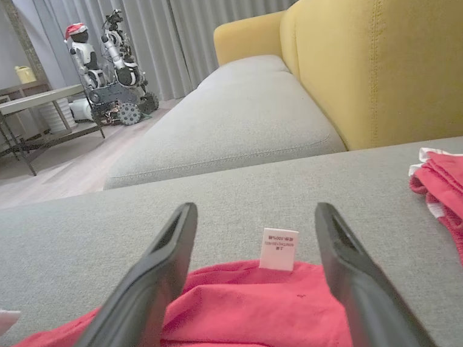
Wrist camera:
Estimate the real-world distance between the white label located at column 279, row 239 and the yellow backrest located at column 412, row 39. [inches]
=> about 17.4 inches
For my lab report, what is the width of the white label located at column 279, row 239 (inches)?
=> about 1.0 inches
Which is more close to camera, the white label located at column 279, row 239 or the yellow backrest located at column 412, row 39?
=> the white label
